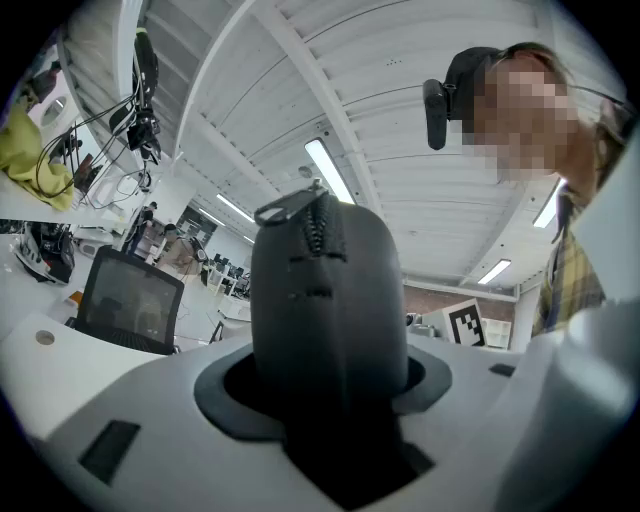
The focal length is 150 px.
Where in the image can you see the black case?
[325,299]

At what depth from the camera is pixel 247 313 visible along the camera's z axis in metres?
3.20
